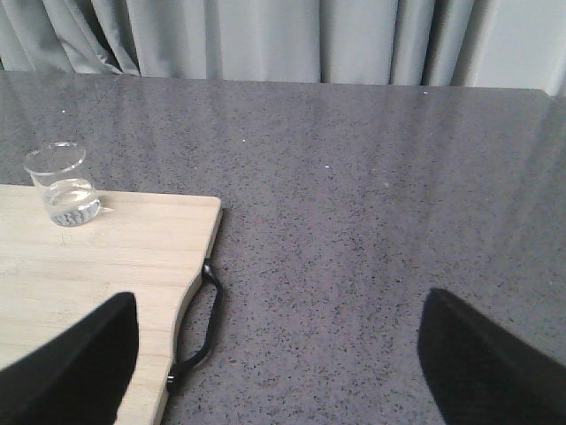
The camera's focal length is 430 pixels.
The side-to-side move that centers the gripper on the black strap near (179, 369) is 6.9 centimetres to the left.
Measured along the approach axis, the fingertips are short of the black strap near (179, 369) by 13.5 centimetres.
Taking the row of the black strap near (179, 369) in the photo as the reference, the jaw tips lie above it.
